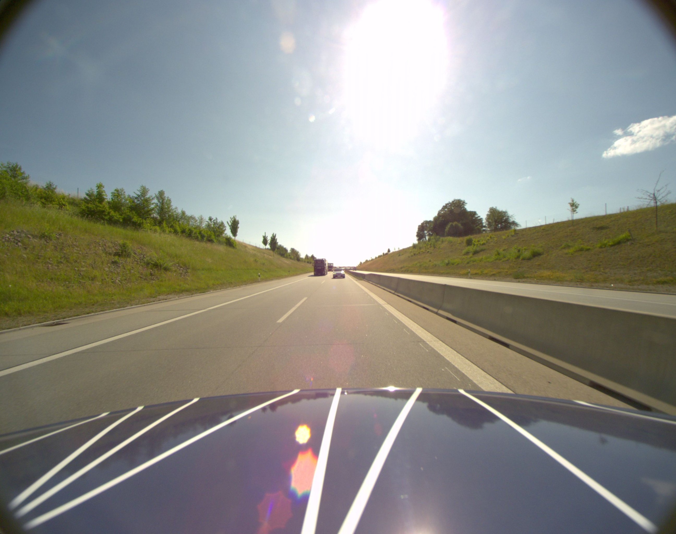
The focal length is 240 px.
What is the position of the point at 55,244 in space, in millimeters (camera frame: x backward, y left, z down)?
(-14608, 17449, -1530)

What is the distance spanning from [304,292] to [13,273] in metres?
13.2

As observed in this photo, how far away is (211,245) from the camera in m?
35.9

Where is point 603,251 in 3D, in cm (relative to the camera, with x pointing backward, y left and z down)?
(-2100, -2335, -163)

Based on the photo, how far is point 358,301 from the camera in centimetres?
1146

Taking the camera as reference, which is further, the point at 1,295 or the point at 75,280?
the point at 75,280

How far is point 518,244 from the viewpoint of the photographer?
36.1 m

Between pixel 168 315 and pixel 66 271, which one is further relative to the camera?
pixel 66 271

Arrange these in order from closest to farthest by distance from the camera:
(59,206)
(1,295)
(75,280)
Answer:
(1,295) < (75,280) < (59,206)

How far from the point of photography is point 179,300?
14.2 metres

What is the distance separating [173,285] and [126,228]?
1379cm

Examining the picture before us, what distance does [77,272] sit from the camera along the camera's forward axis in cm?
1269

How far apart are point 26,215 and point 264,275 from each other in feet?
79.6

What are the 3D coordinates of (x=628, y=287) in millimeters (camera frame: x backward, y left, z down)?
(-14481, -17624, 1064)

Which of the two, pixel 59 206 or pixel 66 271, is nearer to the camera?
pixel 66 271

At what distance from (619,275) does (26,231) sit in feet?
127

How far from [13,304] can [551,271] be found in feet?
113

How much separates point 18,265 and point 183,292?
6.93 metres

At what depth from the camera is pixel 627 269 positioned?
55.1ft

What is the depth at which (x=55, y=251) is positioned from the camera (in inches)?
547

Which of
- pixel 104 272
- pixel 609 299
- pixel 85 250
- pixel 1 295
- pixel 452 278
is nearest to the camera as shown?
pixel 1 295

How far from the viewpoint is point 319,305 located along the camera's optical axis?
1076 centimetres

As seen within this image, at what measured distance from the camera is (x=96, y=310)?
397 inches
